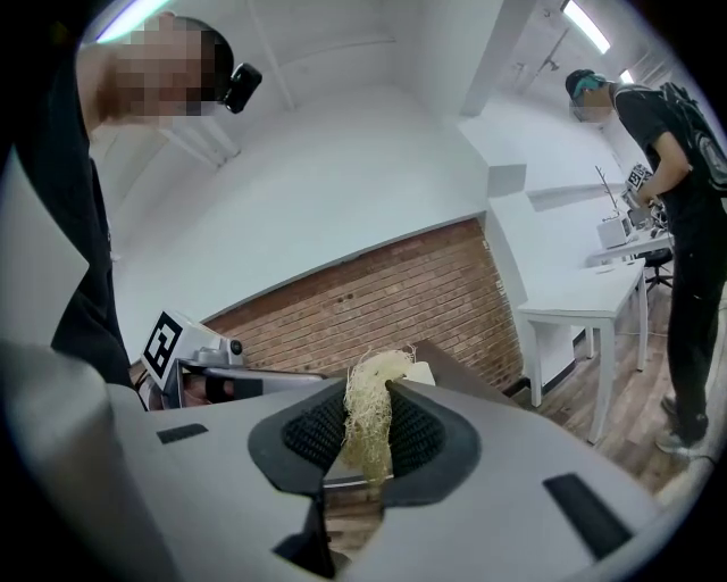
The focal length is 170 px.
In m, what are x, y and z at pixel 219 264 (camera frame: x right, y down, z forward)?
(-1.100, -0.220, 1.076)

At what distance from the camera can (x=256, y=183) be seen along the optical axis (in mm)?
1095

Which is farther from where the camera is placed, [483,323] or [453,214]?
[483,323]

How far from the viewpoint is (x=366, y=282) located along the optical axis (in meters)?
1.164

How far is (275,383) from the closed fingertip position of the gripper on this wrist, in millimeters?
72

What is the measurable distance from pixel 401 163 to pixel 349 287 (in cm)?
97.5

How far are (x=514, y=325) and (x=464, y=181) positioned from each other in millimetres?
1189

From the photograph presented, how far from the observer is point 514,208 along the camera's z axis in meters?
0.951

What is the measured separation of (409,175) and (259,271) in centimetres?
122.4

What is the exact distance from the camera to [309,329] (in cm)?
116.6

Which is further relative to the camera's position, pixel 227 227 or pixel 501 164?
pixel 227 227

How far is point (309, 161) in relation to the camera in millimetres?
1083

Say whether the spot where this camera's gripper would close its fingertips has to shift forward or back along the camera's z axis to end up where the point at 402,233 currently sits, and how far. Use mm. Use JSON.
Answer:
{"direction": "forward", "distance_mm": 920}

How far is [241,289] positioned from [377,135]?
155.4 cm

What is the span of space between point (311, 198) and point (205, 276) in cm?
104.9

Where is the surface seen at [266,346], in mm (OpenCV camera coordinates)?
(-743, 403, 1174)

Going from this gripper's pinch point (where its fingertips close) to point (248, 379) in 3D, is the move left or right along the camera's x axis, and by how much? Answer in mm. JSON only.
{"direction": "left", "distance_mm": 88}

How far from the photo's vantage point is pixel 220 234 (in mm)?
1088

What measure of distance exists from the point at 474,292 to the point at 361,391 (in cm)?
132.3

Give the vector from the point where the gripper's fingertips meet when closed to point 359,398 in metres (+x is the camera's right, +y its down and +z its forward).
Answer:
(0.004, 0.009, -0.014)

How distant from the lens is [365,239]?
3.391 ft

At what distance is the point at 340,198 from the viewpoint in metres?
1.053

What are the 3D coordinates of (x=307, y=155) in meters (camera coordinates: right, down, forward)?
(-0.442, -1.072, 1.089)

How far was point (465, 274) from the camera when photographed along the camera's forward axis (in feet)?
3.755
